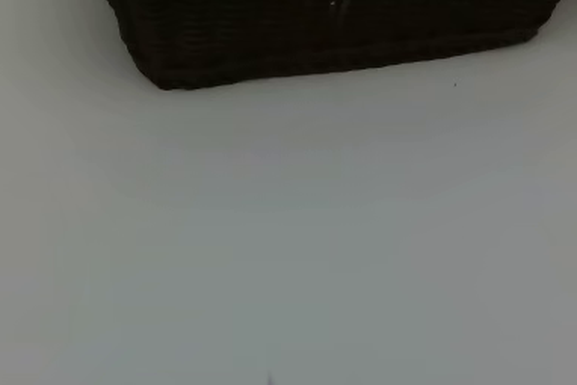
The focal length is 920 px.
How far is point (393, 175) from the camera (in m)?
0.49
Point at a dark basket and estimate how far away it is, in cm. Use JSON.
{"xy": [204, 20], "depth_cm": 48.1}
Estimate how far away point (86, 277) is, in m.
0.45
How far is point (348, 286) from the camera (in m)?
0.45
